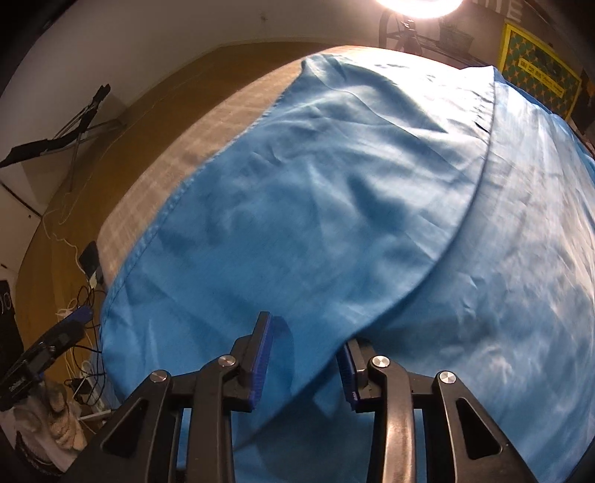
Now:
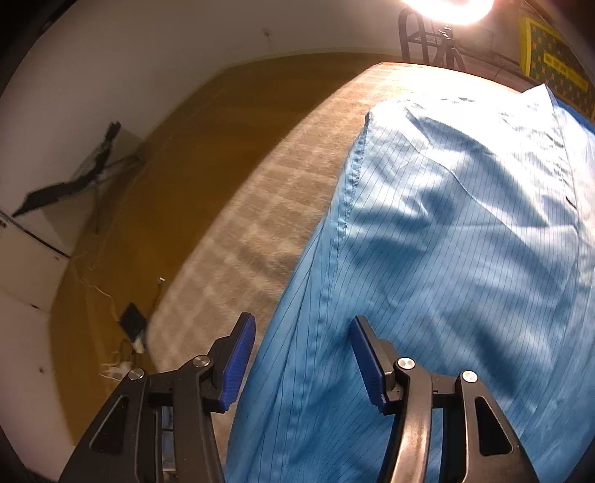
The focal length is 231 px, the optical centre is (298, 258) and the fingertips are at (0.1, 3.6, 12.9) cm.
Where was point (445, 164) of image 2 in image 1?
[351, 91]
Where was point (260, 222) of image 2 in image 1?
[203, 137]
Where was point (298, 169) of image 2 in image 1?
[240, 106]
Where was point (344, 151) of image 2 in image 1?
[277, 94]
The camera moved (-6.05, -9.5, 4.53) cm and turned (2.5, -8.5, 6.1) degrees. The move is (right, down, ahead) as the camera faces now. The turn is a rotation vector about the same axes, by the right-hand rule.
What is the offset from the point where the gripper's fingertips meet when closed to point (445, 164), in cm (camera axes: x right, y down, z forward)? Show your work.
Same point in image 1: (351, 91)
Lens distortion: too large to triangulate
Estimated depth ≈ 15.7 cm
Right of the camera ≈ 12.7 cm
Down from the camera ≈ -8.1 cm
From the fingertips = (right, down, depth) - fingertips = (12.7, -8.1, 15.7) - (0.1, 3.6, 12.9) = (12.6, -11.7, 2.8) cm
Between the fingers? no
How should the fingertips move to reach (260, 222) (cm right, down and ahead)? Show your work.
Same point in image 1: (203, 137)
Lens distortion: too large to triangulate
Estimated depth ≈ 21.6 cm
Right of the camera = (x - centre x) · depth / focal length = (260 - 298) · 21.6 / 231 = -3.6 cm
Down from the camera = (y - centre y) · depth / focal length = (222 - 258) · 21.6 / 231 = -3.4 cm
From the fingertips = (right, down, depth) - fingertips = (-3.6, -3.4, 21.6) - (0.1, 3.6, 12.9) = (-3.7, -7.0, 8.7) cm
Between the fingers? no
